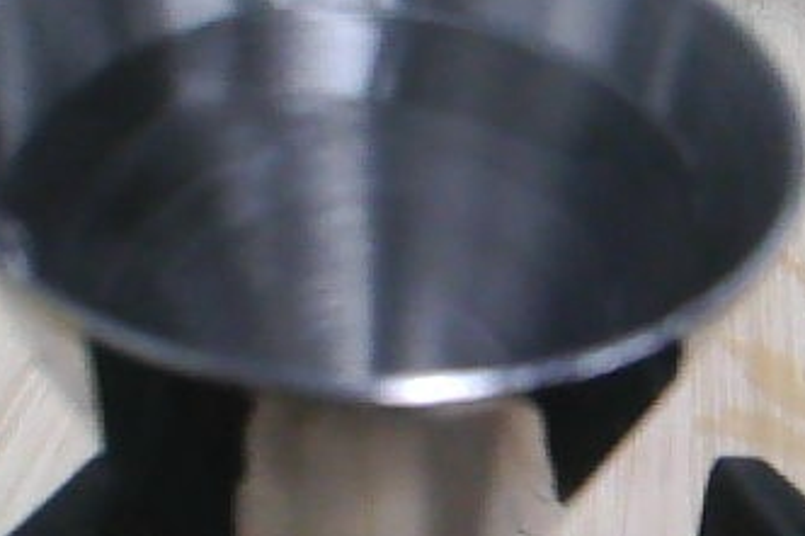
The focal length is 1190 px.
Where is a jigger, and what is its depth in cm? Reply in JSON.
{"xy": [362, 187], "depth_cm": 9.3}
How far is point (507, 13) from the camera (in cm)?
8.8
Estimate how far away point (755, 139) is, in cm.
7.1
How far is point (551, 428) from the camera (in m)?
0.060
